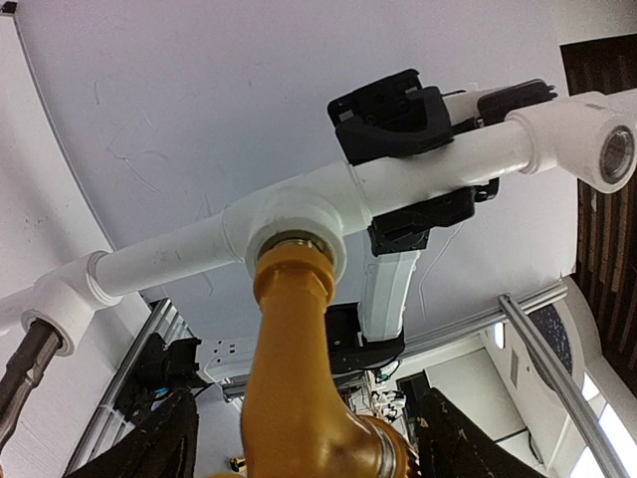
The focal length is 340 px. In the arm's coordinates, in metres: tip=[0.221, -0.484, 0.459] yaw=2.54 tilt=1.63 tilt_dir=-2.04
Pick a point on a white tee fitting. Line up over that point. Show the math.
White tee fitting: pixel (67, 298)
Spot straight below the gripper: left of the picture
Offset right in the picture: about -0.049 m (measured parallel to the ground, though from here the point appears right of the landing spot)
Offset up in the picture: about 0.060 m
Picture right, in the arm's axes = (cos(yaw), sin(yaw)) = (cos(2.54), sin(2.54)) = (-0.824, 0.566)
Picture up, in the arm's axes = (-sin(yaw), cos(yaw)) = (-0.566, -0.824)
Move = offset right * picture right + offset up * picture up = -0.049 * (-0.824, 0.566) + 0.060 * (-0.566, -0.824) = (0.006, -0.077) m
Target = tip + move = (0.221, -0.484) + (0.006, -0.077) = (0.227, -0.561) m
Length of the move = sqrt(0.006^2 + (-0.077)^2) = 0.077 m
Lined up before the move (within 0.02 m)? 0.077 >= 0.02, so no
